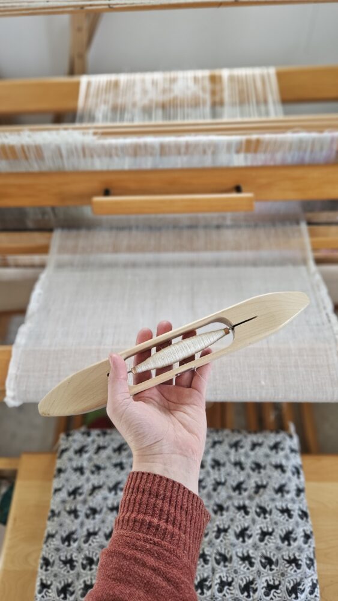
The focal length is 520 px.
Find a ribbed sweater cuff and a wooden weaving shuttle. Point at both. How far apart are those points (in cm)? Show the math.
Ribbed sweater cuff: pixel (163, 512), depth ≈ 48.5 cm
Wooden weaving shuttle: pixel (233, 318), depth ≈ 53.5 cm
Difference across the image ≈ 19.3 cm
Depth difference = 53.5 − 48.5 = 5.0 cm
Distance = √(difference across the image² + depth difference²) = √(19.3² + 5.0²) = 19.9 cm
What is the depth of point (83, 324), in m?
0.71
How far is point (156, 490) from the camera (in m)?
0.49
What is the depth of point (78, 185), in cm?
74.8
